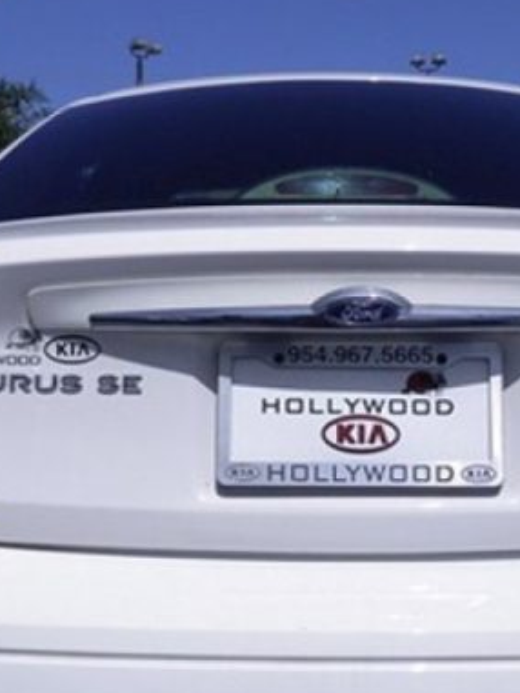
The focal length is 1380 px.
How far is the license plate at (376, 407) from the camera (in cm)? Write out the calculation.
Opposite edges: (217, 416), (501, 416)
Real size ≈ 37.3 cm
Size in pixels = 501 - 217 = 284 px
Distance = focal length · real size / size in pixels = 1380 · 37.3 / 284 = 181.2 cm
